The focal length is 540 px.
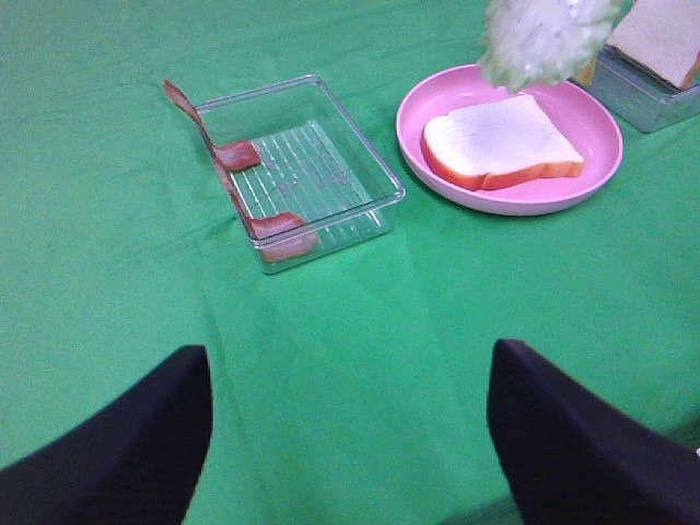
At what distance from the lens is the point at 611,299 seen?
42.7cm

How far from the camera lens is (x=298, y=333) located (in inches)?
16.03

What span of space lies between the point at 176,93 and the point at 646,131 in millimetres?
466

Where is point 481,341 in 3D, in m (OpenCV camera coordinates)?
(0.099, 0.077, 0.402)

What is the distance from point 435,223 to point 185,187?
236 mm

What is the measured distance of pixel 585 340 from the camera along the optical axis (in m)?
0.403

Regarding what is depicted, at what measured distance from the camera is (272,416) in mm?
366

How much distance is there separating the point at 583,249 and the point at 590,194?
0.162 ft

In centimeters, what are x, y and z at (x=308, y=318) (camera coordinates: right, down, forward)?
(-3.0, 6.2, 41.6)

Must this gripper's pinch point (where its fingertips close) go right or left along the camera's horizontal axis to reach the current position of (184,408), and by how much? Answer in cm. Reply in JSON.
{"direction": "left", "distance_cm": 3.1}

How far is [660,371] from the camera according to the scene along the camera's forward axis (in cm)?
38.9

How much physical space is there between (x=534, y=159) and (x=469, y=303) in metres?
0.163

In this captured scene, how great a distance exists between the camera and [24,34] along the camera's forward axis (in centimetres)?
69.2

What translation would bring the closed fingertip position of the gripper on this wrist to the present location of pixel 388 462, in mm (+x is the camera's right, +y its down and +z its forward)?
(26, 111, 226)

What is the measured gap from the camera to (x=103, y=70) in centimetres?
63.8

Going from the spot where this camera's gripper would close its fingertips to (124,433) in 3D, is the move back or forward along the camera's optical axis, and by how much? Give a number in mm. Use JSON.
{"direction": "back", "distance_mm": 40}

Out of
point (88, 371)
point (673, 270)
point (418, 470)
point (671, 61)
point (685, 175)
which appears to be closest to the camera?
point (418, 470)

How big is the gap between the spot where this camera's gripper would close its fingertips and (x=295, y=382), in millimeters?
273

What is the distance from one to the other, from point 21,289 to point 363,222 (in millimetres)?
279

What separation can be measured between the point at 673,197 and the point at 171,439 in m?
0.525

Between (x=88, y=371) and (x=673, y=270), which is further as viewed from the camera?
(x=673, y=270)

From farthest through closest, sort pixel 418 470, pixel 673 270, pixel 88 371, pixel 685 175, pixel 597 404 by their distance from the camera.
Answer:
pixel 685 175, pixel 673 270, pixel 88 371, pixel 418 470, pixel 597 404

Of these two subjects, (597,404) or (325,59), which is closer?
(597,404)

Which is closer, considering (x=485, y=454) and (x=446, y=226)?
(x=485, y=454)

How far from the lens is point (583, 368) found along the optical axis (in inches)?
15.32

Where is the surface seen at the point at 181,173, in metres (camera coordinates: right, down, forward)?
(-0.161, -0.063, 0.523)

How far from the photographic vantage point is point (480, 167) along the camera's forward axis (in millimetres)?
491
